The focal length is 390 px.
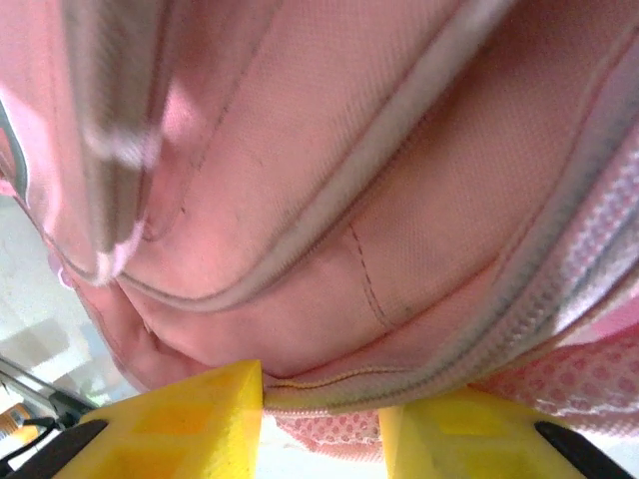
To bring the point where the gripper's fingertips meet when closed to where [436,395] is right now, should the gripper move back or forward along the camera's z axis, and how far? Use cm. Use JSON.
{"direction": "back", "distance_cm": 2.1}

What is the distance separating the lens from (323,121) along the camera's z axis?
0.073 m

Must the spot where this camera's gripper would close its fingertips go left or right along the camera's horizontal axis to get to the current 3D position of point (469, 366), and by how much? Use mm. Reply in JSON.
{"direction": "right", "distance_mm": 23}

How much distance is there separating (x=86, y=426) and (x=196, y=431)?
0.018 meters

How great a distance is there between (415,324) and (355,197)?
0.094ft

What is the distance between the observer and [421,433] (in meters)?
0.063

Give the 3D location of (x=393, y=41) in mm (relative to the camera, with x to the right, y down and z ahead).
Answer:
(12, -31, 61)

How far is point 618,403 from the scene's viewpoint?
6.7 centimetres

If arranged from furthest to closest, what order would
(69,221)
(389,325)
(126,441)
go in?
(69,221) → (389,325) → (126,441)

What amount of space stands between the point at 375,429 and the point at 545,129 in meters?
0.075

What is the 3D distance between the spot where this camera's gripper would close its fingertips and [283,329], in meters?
0.017

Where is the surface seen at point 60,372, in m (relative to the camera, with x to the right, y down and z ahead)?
(-0.276, 0.145, 0.418)

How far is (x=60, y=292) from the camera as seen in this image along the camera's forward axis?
1.087ft

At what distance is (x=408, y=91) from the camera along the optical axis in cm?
6.3

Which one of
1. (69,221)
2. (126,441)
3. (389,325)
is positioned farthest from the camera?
(69,221)

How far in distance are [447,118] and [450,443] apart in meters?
0.053

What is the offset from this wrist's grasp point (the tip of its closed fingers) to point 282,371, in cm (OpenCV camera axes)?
(-1.1, 0.2, 1.1)

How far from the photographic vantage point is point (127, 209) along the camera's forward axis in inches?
4.31

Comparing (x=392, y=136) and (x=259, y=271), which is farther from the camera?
(x=259, y=271)

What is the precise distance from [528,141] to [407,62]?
0.023 m

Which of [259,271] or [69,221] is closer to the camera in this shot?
[259,271]

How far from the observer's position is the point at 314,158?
3.05 inches

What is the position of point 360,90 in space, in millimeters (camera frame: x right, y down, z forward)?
(8, -25, 67)

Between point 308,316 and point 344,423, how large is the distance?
0.091 ft

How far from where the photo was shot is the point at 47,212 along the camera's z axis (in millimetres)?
128

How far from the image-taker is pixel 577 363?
70 mm
